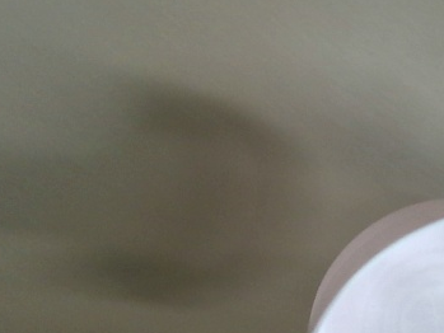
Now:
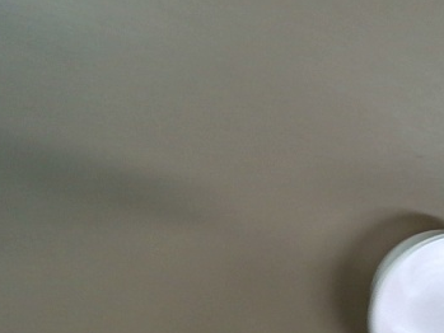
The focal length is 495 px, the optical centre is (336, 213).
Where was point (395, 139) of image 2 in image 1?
[439, 129]
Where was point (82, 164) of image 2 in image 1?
[55, 169]
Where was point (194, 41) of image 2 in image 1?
[210, 4]
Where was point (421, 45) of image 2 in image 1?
out of view
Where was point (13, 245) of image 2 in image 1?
out of view
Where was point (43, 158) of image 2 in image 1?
out of view
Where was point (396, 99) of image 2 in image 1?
out of view
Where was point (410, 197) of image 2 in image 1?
out of view
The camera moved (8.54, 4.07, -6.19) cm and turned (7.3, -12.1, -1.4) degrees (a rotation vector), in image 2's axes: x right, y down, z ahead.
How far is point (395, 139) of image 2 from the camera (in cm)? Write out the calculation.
Same point in image 1: (439, 129)
Lens distortion: small
With the camera's turn undone = (439, 129) rotated by (-7.3, 12.1, 1.4) degrees = (554, 193)
Disparity in x = 554 - 395 = 159 px
Pixels from centre = 554 - 336 = 218 px
Depth = (focal length * move right - pixels from centre * move ahead) / disparity = (495 * 8.54 - 218 * (-6.19)) / 159 = (4227.3 - (-1349.42)) / 159 = 5576.72 / 159 = 35.1 cm
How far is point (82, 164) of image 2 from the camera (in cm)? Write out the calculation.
Same point in image 1: (55, 169)
Lens distortion: small
With the camera's turn undone = (55, 169) rotated by (-7.3, 12.1, 1.4) degrees = (181, 228)
Disparity in x = 181 - 82 = 99 px
Pixels from centre = 181 - 336 = -155 px
Depth = (focal length * move right - pixels from centre * move ahead) / disparity = (495 * 8.54 - (-155) * (-6.19)) / 99 = (4227.3 - 959.45) / 99 = 3267.85 / 99 = 33.0 cm
